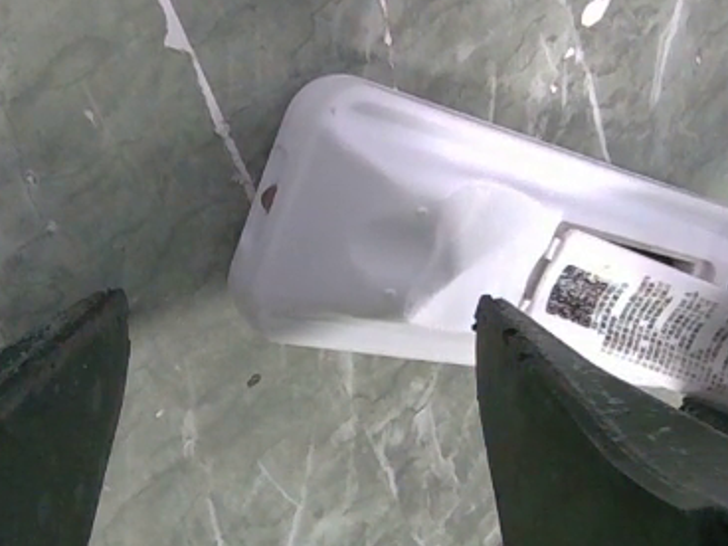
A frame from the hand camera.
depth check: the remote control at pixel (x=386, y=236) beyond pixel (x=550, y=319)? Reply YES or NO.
NO
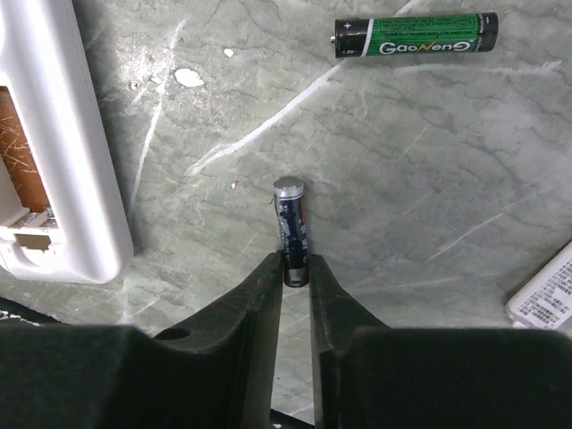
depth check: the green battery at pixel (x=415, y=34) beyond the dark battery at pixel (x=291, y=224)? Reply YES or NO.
NO
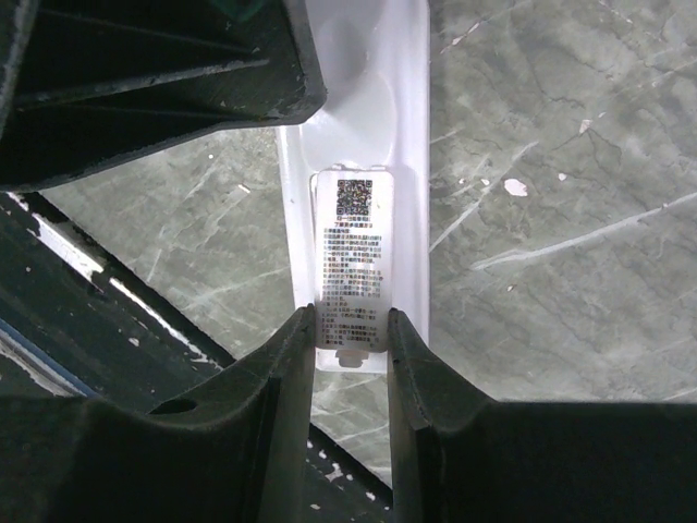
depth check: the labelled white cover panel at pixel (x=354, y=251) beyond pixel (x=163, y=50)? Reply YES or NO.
YES
